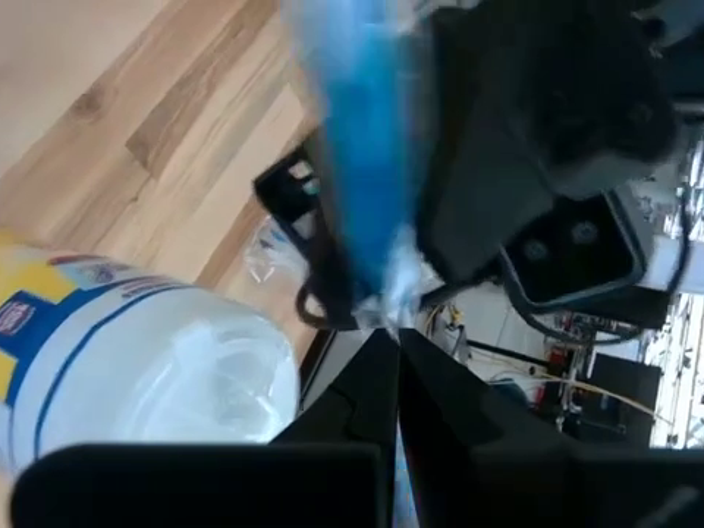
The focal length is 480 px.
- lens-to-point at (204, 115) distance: 413 mm
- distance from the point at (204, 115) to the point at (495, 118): 363 mm
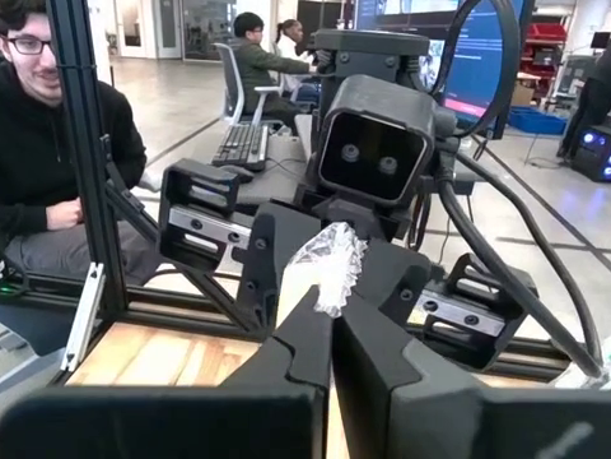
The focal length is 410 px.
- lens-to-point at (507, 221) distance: 3287 mm
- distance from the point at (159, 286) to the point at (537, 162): 4968 mm
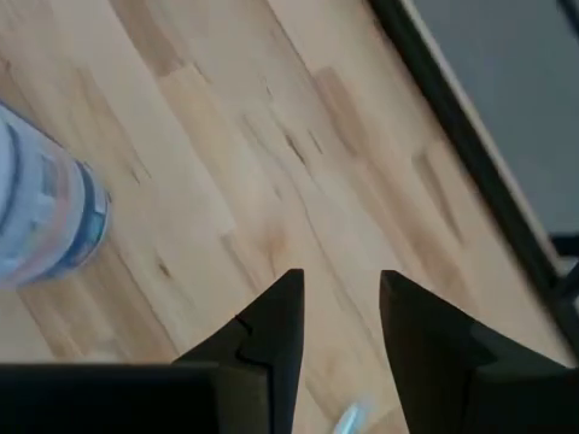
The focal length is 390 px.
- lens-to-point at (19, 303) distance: 311 mm
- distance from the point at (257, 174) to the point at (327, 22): 171 mm
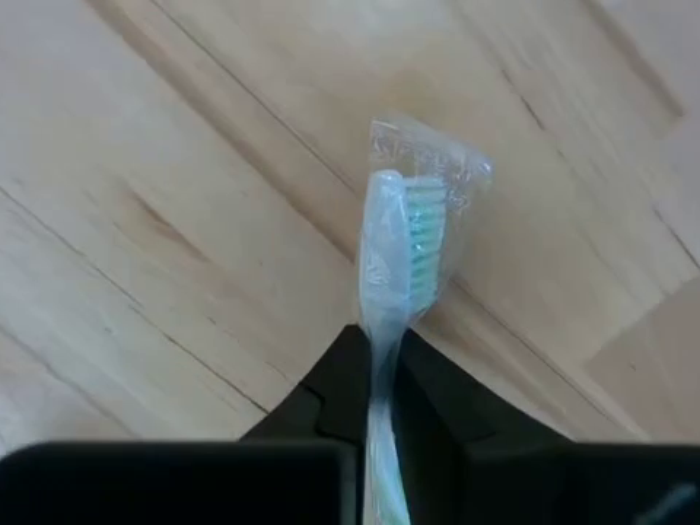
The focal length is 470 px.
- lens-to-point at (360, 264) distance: 108 mm
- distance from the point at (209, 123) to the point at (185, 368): 62 mm
